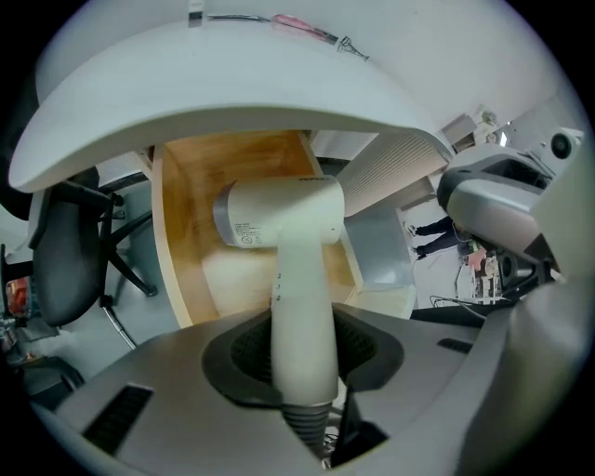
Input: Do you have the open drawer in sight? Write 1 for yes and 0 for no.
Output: 1
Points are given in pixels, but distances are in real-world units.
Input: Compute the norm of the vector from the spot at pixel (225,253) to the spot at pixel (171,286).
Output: 0.116 m
